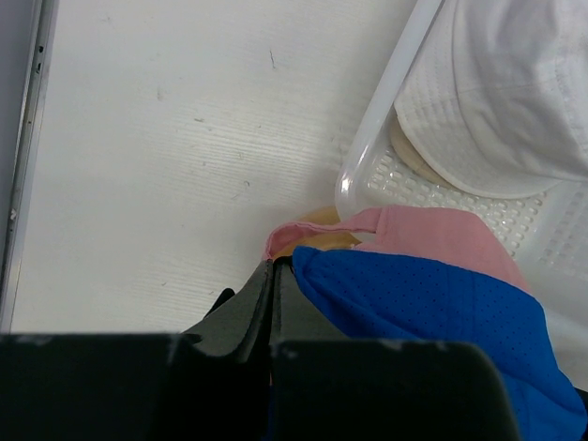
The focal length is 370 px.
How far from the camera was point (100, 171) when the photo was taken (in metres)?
0.338

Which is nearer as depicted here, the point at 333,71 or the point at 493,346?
the point at 493,346

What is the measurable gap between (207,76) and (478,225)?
0.263 m

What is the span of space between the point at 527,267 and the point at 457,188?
0.115m

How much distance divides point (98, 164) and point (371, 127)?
0.819ft

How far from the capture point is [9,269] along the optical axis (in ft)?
1.173

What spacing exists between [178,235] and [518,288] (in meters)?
0.284

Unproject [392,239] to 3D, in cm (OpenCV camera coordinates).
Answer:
(4.6, 0.9, 17.3)

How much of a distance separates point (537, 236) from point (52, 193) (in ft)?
1.545

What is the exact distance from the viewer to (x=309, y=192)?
1.164 ft

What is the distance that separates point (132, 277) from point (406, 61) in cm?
30.0

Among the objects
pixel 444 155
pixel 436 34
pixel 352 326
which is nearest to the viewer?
pixel 352 326

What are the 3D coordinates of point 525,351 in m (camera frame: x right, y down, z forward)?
(0.086, 0.049, 0.136)

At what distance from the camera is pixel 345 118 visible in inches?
13.74

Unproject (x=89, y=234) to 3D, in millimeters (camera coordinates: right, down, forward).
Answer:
(-193, 13, 344)

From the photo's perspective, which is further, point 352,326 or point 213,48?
point 213,48

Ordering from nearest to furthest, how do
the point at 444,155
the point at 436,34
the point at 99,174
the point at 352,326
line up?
the point at 352,326 < the point at 436,34 < the point at 444,155 < the point at 99,174

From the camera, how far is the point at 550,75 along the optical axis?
0.211 metres

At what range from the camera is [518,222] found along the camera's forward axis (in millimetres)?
369

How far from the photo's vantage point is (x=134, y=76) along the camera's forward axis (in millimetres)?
331

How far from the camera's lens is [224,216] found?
35.1cm

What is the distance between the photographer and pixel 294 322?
3.32 inches
